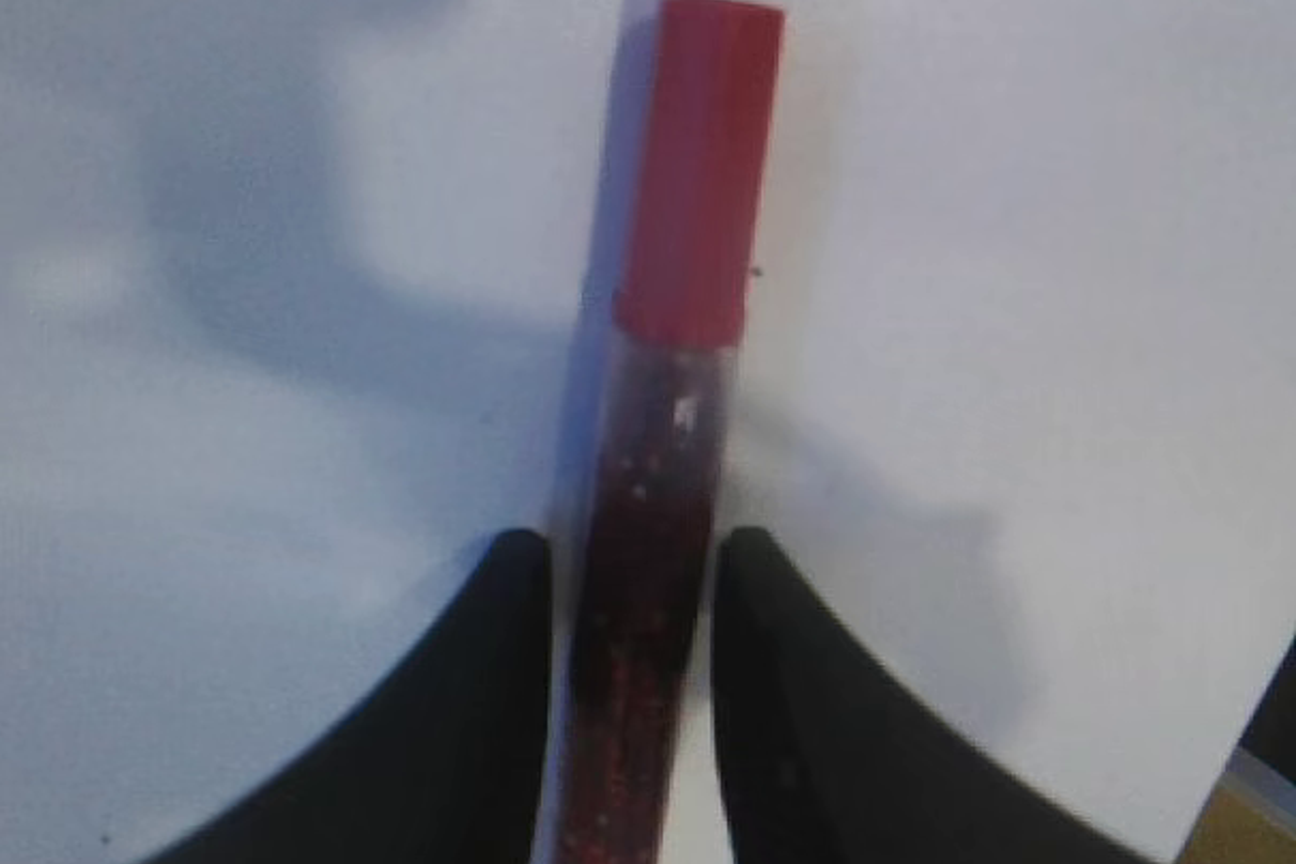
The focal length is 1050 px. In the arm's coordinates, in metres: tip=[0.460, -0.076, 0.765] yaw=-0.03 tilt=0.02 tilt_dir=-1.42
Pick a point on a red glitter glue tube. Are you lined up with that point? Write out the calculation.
Red glitter glue tube: pixel (681, 302)
Going straight down, the gripper lands at: (632, 602)
Offset right in the picture ≈ 0.004 m
Offset up in the picture ≈ 0.039 m
Picture right, in the arm's axes = (cos(yaw), sin(yaw)) = (cos(-0.03), sin(-0.03)) = (1.000, -0.030)
Picture up, in the arm's axes = (-sin(yaw), cos(yaw)) = (0.030, 1.000)
Move = offset right × picture right + offset up × picture up = 0.004 × (1.000, -0.030) + 0.039 × (0.030, 1.000) = (0.005, 0.039) m
New position = tip + move = (0.460, -0.076) + (0.005, 0.039) = (0.465, -0.037) m
Distance to move = √(0.005² + 0.039²) = 0.039 m
Lined up (within 0.02 m)? 0.039 ≥ 0.02, so no
